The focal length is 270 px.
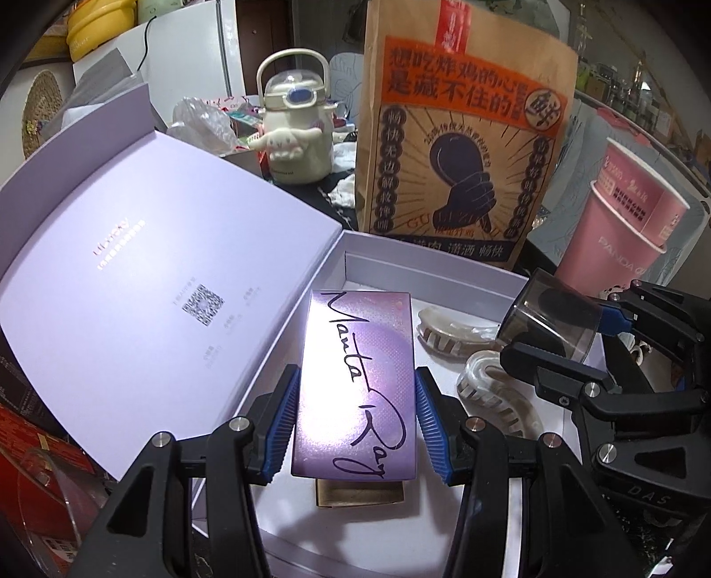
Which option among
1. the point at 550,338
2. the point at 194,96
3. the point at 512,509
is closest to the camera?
the point at 550,338

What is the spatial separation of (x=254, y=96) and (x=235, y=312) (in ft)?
2.49

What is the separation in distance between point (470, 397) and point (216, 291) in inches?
6.81

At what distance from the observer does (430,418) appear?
0.286ft

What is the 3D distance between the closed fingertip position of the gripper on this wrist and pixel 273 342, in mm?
49

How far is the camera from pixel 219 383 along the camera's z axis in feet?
0.40

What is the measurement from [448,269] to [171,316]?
0.614 ft

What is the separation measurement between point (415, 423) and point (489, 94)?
0.19 m

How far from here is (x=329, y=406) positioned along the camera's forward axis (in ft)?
0.34

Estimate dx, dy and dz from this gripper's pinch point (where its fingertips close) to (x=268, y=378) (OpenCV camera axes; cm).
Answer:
(-4.8, 0.9, 1.4)

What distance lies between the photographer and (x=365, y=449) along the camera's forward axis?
0.09 m

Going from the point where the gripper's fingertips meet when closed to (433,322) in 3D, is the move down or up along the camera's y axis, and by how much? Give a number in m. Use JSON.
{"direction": "up", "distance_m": 0.020}

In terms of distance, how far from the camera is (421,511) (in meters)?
0.13

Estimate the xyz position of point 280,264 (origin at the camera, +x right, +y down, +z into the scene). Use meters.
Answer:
(-0.046, -0.023, 0.166)

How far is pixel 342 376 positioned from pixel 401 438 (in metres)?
0.04

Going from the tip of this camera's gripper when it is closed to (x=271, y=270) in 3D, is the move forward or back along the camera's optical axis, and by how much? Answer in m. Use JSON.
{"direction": "forward", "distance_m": 0.031}

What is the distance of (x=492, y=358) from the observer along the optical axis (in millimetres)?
157

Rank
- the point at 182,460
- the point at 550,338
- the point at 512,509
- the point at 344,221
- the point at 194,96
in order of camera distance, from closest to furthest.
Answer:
the point at 182,460, the point at 550,338, the point at 512,509, the point at 344,221, the point at 194,96

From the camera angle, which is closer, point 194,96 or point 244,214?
point 244,214

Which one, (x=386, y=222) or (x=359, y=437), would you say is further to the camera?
(x=386, y=222)

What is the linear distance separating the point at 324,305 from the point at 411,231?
11.3cm

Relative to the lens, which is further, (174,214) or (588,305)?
(174,214)

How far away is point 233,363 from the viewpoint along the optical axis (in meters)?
0.13

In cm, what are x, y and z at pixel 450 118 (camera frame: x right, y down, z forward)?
(6.1, -11.6, 13.7)

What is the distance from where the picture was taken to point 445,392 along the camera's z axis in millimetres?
180

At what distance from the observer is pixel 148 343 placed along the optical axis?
11.2 cm

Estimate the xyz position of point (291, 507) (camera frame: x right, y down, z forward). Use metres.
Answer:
(-0.040, 0.129, 0.132)
